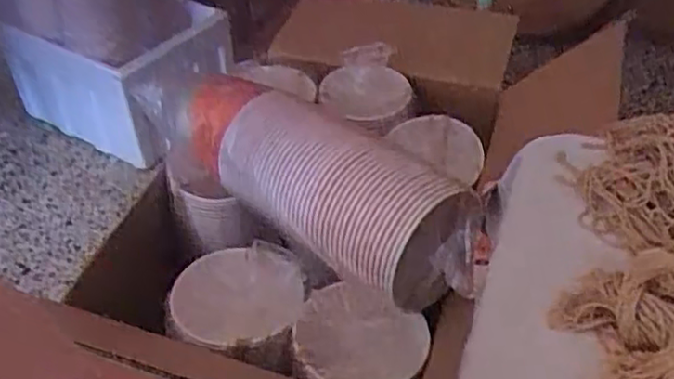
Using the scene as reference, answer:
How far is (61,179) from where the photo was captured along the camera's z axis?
1.872m

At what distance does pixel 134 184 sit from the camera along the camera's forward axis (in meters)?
1.811

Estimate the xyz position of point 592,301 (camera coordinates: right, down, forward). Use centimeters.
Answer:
(17.1, 7.5, 45.8)

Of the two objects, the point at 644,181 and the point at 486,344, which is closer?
the point at 486,344

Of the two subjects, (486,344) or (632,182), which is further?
(632,182)

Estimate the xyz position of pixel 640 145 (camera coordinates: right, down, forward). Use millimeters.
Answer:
(248, -36, 561)

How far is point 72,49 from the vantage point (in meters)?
1.721

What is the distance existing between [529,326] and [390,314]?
375 millimetres

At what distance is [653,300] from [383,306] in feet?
1.431

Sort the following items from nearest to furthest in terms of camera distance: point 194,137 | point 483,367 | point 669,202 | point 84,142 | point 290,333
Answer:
1. point 483,367
2. point 669,202
3. point 290,333
4. point 194,137
5. point 84,142

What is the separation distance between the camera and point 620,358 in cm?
42.3

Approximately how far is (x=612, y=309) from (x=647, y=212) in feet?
0.346

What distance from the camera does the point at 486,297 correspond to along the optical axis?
500 millimetres

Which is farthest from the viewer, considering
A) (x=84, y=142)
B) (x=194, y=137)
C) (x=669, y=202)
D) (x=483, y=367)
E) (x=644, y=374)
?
(x=84, y=142)

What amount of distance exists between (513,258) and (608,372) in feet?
0.426

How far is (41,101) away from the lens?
1887 mm

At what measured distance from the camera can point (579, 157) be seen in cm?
58.3

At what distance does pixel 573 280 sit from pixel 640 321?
0.063 meters

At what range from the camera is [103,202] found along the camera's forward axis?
1.816 metres

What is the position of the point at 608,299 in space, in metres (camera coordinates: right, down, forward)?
(0.178, 0.072, 0.450)

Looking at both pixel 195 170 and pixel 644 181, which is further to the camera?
pixel 195 170

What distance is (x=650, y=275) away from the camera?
446mm

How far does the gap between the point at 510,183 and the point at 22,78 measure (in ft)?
5.491
